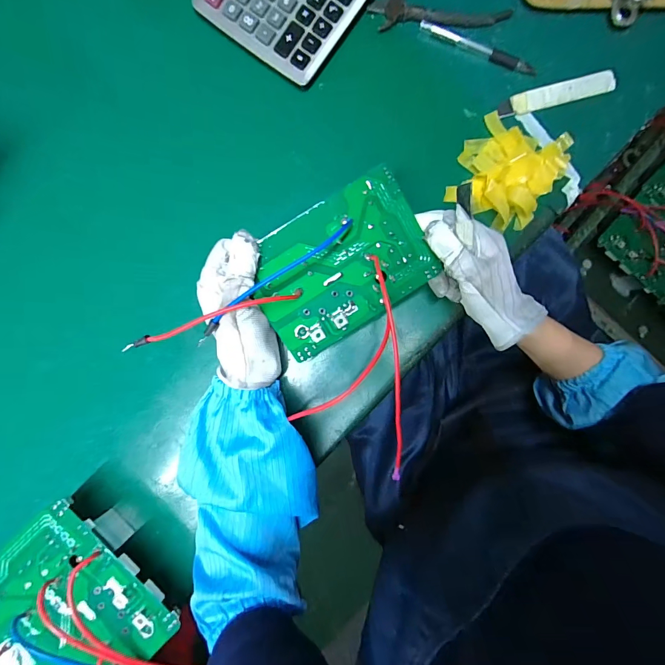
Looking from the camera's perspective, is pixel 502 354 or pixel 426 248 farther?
pixel 502 354

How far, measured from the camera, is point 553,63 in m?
0.397

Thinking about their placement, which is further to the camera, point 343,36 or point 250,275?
point 343,36

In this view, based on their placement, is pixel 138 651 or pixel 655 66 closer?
pixel 138 651

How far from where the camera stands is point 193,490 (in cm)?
29.2

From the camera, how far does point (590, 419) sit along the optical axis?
32.5cm

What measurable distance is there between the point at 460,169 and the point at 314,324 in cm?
24.0

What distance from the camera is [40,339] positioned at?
16.79 inches

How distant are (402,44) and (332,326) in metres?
0.326

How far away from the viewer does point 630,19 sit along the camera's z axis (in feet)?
1.285

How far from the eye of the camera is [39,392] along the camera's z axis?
42.6cm

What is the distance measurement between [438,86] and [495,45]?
0.240ft

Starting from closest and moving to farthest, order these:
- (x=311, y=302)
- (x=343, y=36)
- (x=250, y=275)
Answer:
(x=250, y=275), (x=311, y=302), (x=343, y=36)

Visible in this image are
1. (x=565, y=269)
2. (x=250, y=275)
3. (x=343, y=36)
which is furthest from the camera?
(x=565, y=269)

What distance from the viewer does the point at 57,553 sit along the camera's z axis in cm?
31.3

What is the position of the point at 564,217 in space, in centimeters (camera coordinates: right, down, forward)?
(52.4, -25.9, 80.4)

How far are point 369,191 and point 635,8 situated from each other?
381mm

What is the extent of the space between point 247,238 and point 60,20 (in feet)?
1.289

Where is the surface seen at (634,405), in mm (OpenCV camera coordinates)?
(251, 61, 296)

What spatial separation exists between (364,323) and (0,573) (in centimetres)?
38.7

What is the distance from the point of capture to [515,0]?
0.390 meters

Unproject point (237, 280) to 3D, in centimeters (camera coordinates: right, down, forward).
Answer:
(-7.5, -4.1, 28.2)

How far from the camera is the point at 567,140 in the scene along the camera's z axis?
1.279ft
